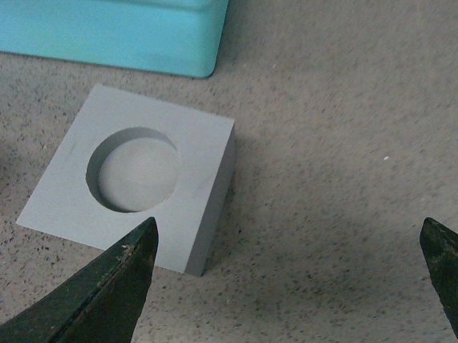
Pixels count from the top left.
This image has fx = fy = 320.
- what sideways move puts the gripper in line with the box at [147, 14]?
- It's 8.5 cm left.
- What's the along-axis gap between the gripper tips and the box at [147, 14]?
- I'd say 16.4 cm.
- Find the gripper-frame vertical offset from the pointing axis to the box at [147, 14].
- It's 4.3 cm up.
